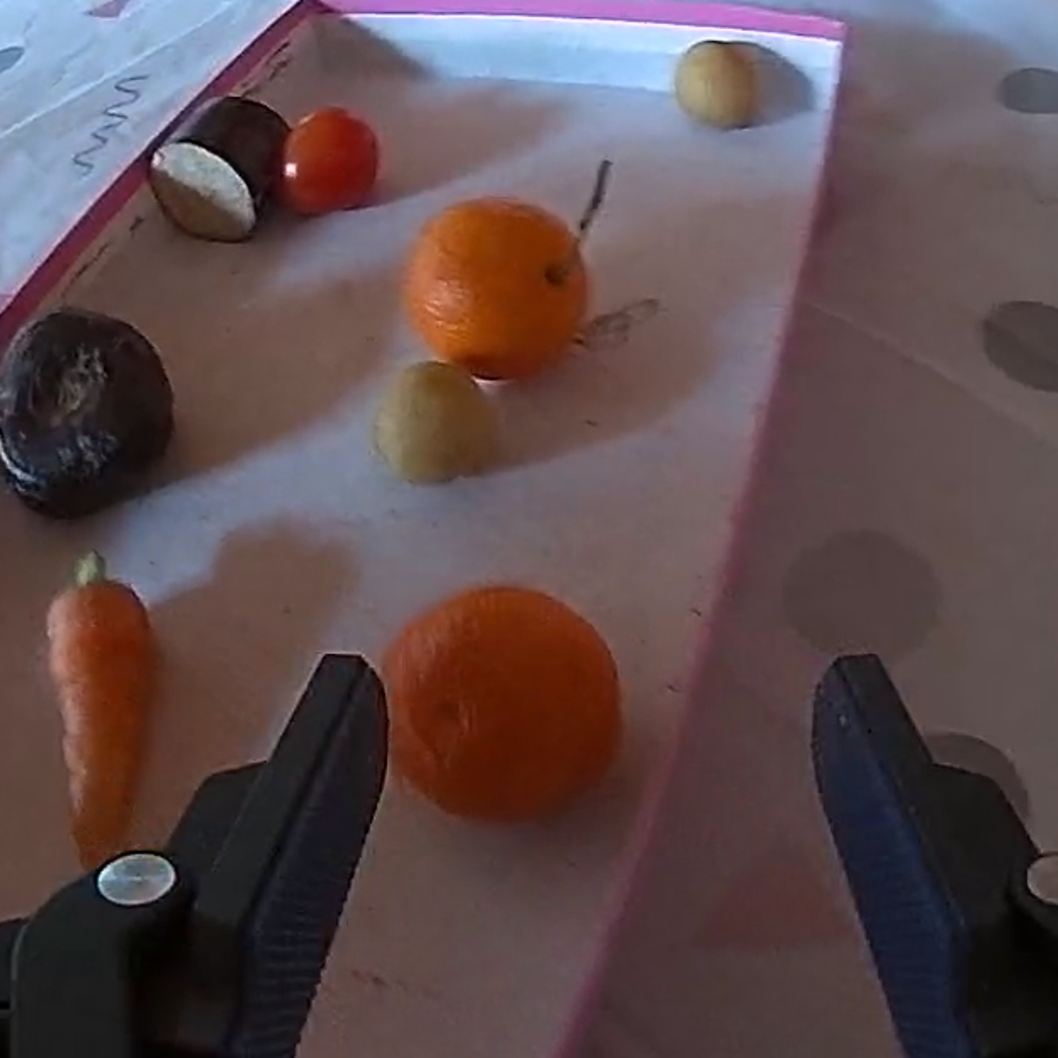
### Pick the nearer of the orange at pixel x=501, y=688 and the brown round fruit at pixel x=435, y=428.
The orange.

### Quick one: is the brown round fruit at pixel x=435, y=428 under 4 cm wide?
yes

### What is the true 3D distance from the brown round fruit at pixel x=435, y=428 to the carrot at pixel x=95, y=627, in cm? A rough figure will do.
They're about 8 cm apart.

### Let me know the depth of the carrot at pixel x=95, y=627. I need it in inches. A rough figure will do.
That's 7 in.

